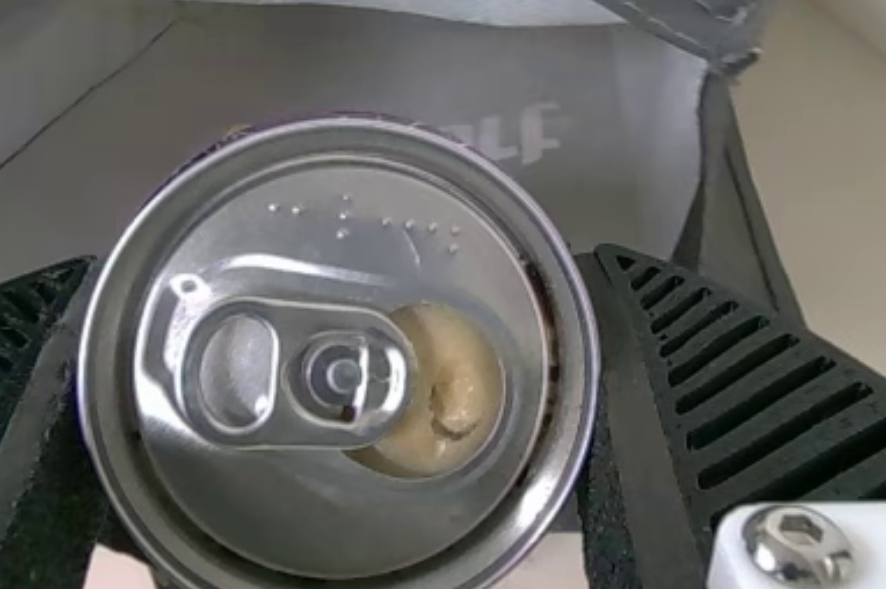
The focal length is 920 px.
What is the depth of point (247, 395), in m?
0.096
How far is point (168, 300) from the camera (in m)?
0.099
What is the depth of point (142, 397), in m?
0.098
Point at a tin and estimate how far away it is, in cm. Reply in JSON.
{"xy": [337, 374], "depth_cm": 9.6}
